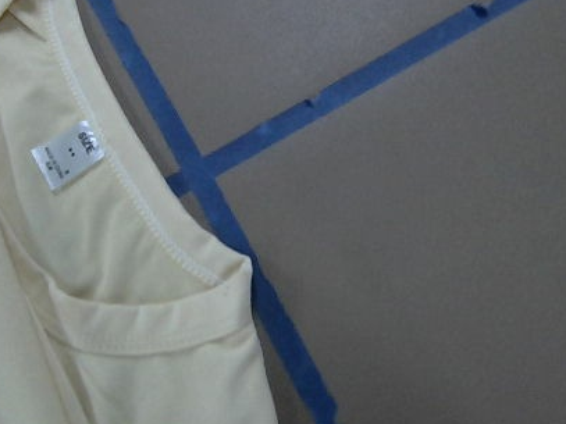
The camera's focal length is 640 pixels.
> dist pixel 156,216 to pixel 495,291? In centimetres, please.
12.4 cm
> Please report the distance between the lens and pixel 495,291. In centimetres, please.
22.6 cm
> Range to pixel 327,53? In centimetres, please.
25.5 cm
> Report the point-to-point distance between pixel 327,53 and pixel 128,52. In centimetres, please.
8.5 cm
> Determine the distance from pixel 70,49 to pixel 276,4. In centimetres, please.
9.1 cm
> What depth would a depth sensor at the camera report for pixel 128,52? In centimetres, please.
26.8 cm
